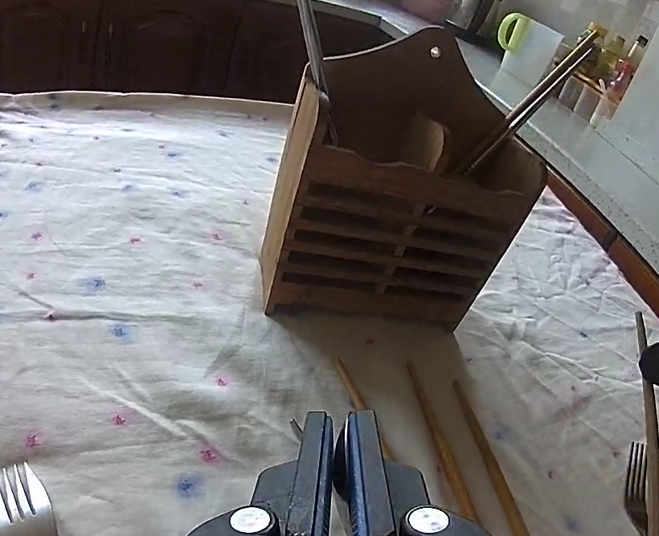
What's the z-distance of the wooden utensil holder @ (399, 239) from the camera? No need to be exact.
0.29 m
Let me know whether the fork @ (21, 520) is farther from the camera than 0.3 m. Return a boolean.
false
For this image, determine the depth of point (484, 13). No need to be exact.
1.30 m
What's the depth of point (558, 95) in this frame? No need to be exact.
1.09 m
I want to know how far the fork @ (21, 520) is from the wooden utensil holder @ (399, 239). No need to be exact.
0.25 m
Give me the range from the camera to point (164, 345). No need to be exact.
0.26 m
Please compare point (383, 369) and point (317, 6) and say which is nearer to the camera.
point (383, 369)
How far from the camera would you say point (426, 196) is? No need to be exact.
0.27 m
